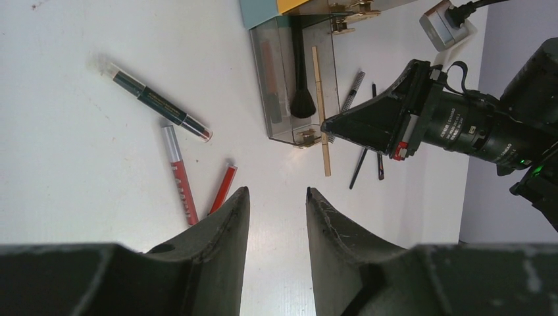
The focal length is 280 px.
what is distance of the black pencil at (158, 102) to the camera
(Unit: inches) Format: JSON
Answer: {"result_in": 11.3}
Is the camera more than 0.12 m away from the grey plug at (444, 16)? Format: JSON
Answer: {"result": true}
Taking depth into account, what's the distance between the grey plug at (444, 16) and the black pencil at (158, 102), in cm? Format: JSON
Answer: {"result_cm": 29.1}
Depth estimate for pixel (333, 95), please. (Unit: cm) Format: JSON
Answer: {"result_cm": 37.9}
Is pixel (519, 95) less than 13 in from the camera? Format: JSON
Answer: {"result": true}
